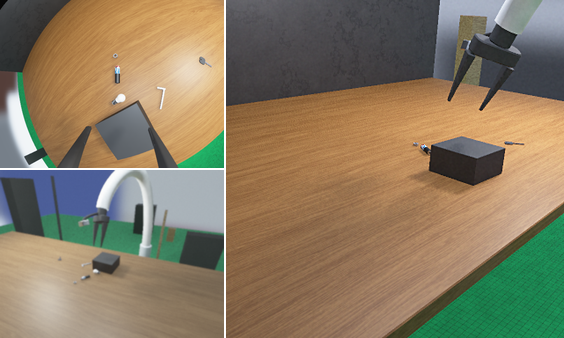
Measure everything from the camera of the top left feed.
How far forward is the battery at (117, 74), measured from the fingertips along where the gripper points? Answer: 162 millimeters ahead.
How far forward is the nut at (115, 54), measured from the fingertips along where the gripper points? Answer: 194 millimeters ahead.
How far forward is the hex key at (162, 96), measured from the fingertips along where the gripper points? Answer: 120 millimeters ahead.
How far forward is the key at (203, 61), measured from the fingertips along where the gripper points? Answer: 122 millimeters ahead.
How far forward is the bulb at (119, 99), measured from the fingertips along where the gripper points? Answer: 130 millimeters ahead.
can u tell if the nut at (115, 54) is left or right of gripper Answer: left
